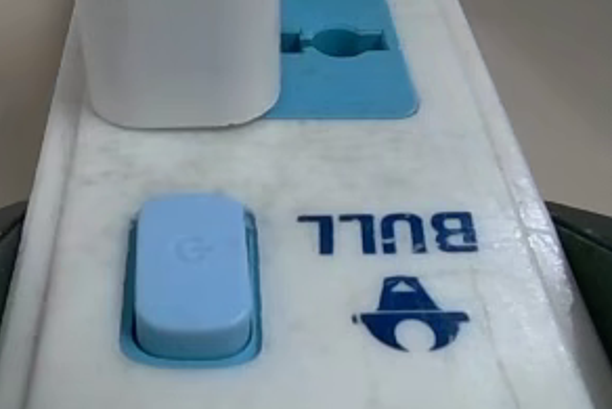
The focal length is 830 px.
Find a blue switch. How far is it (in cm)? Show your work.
Position in the image: (191, 288)
Edge pixels: (133, 277), (254, 277)
Apparent span = 254 - 133 = 121 px
Real span ≈ 1.1 cm
Depth = focal length · real span / apparent span = 830 · 1.1 / 121 = 7.5 cm
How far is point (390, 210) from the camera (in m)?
0.087
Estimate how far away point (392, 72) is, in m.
0.104
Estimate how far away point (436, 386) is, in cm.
7.1
